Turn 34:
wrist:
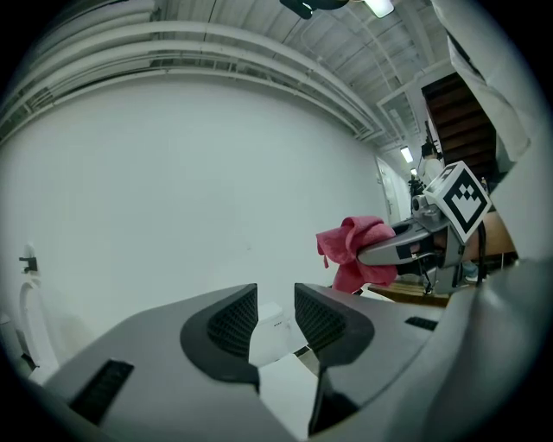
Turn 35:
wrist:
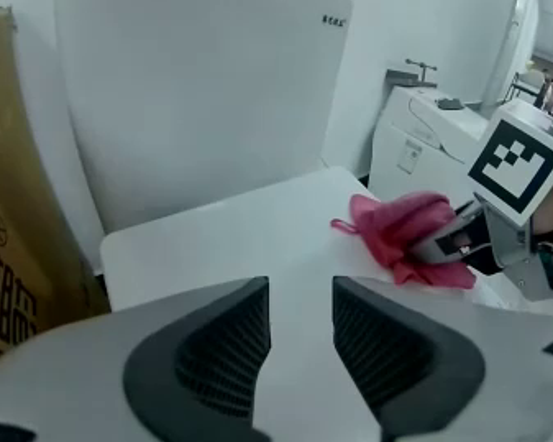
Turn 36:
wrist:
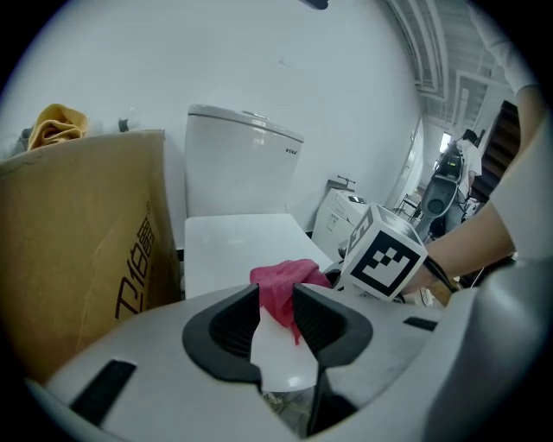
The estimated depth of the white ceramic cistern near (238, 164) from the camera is 345 mm.
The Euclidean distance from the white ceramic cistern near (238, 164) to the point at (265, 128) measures 124 mm.
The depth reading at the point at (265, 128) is 320 mm.
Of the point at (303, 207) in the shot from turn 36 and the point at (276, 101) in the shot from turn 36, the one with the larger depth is the point at (303, 207) in the shot from turn 36.
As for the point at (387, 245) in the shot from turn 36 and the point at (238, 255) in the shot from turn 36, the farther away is the point at (238, 255) in the shot from turn 36.
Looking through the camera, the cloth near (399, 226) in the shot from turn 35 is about 261 mm away.
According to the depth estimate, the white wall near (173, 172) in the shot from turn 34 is 633 mm from the camera.
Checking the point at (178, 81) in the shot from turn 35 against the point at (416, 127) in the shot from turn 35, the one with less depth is the point at (178, 81) in the shot from turn 35.
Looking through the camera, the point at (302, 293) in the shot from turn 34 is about 92 mm away.
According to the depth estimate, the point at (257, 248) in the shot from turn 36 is 319 mm from the camera.
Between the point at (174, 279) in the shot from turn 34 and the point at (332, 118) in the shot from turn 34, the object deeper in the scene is the point at (332, 118) in the shot from turn 34.
